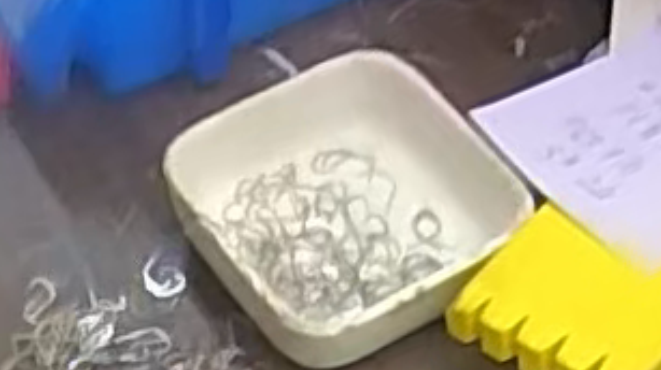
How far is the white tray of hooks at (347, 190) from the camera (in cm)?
38.1
